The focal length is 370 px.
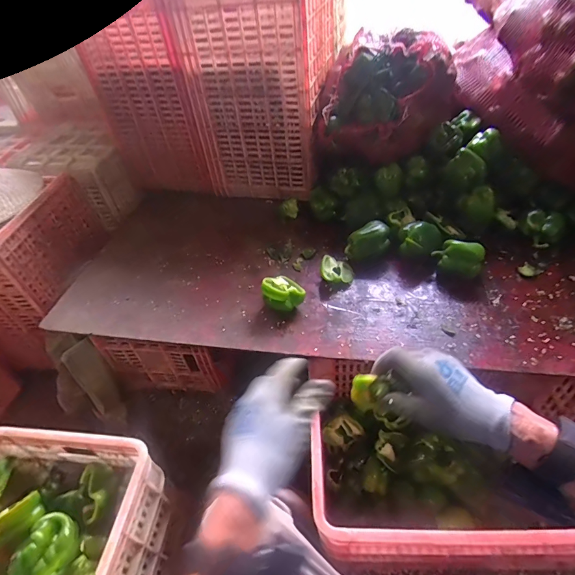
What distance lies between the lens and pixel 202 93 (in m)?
0.906

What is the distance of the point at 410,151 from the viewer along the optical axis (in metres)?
0.880

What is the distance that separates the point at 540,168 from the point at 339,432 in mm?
749

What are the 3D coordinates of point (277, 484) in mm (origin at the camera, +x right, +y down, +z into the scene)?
(-8, 163, 302)

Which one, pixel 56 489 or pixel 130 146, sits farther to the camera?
pixel 130 146

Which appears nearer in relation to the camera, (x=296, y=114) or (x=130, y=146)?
(x=296, y=114)

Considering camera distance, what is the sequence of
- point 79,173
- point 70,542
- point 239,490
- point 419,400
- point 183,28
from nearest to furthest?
point 239,490
point 419,400
point 70,542
point 183,28
point 79,173

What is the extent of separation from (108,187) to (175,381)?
59.4 cm

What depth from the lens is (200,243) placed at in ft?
3.105

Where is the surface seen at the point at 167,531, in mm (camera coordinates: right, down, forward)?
(-236, 479, 719)

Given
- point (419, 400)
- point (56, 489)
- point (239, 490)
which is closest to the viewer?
point (239, 490)

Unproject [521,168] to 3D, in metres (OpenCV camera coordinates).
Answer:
(0.543, -0.277, 0.848)

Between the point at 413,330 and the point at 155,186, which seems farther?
the point at 155,186

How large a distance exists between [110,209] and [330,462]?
92.3 cm

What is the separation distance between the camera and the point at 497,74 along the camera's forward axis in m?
0.921

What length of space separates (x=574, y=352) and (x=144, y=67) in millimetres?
1128

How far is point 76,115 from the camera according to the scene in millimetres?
1197

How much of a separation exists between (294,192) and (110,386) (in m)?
0.698

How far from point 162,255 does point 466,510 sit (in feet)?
2.780

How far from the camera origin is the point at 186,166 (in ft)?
3.414

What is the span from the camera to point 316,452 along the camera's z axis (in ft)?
1.982

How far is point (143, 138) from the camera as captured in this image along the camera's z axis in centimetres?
103.2

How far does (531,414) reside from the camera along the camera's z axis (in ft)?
1.232
